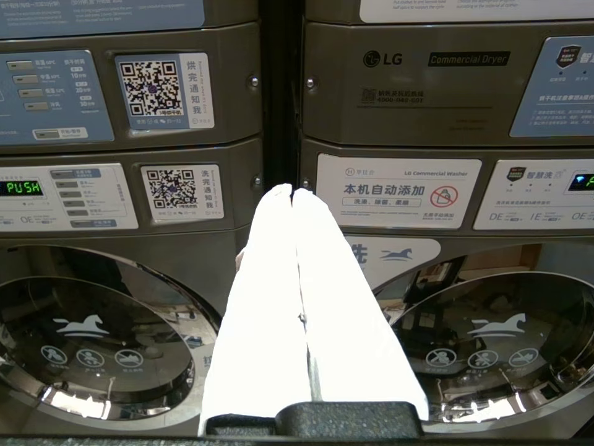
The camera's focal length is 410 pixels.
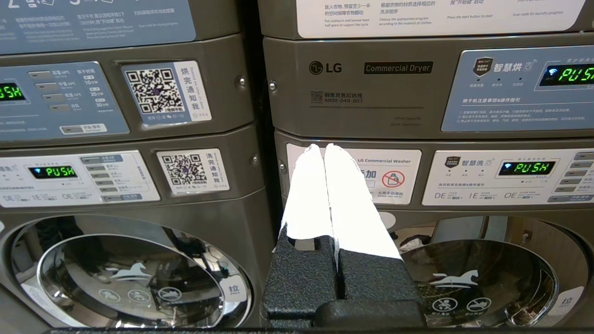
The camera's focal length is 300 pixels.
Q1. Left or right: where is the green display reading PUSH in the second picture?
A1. Right.

